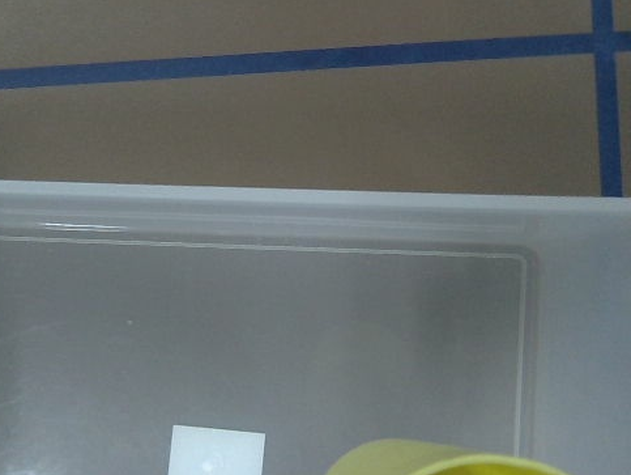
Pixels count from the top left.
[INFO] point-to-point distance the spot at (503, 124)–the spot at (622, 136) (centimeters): 5.4
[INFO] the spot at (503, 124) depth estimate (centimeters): 28.5
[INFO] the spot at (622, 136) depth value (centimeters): 28.7
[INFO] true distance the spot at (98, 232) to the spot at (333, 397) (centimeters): 13.1
